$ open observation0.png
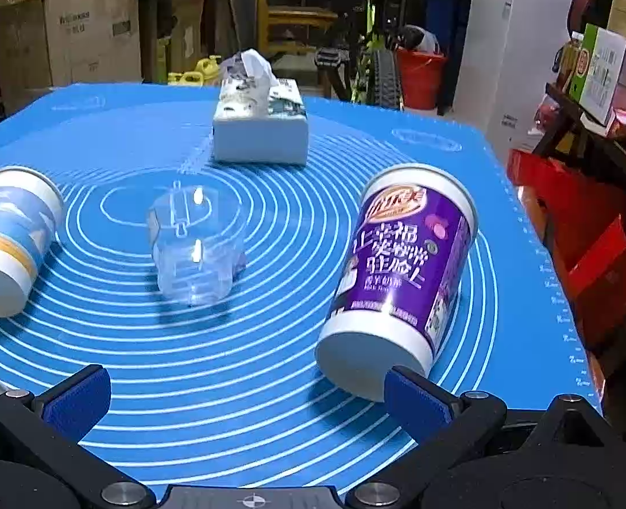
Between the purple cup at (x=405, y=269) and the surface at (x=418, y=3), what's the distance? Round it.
92 inches
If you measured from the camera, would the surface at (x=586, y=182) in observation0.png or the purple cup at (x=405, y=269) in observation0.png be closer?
the purple cup at (x=405, y=269) in observation0.png
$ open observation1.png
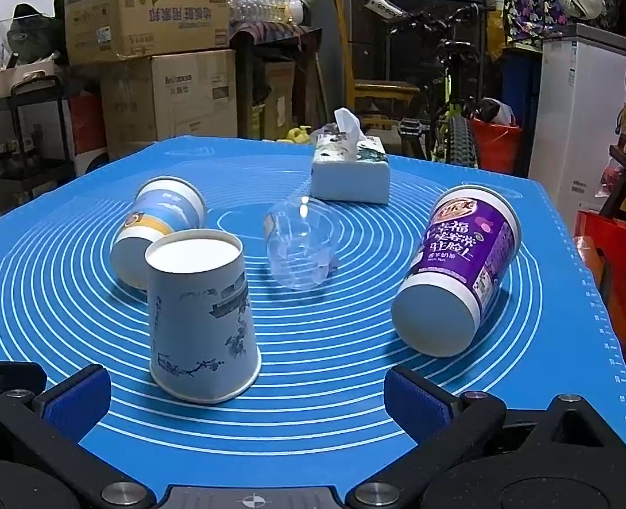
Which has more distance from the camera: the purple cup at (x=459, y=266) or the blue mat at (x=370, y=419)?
the purple cup
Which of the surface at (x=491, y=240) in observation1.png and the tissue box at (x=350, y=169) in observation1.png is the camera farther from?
the tissue box at (x=350, y=169) in observation1.png
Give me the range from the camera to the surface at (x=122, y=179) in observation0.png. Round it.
14 inches
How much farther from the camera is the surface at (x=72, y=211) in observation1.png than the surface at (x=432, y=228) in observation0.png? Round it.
9 inches
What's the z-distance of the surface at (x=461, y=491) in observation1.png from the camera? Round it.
2 inches
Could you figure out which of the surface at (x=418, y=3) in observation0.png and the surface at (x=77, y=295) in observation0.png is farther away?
the surface at (x=418, y=3) in observation0.png
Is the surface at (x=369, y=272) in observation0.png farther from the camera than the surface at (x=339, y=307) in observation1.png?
no
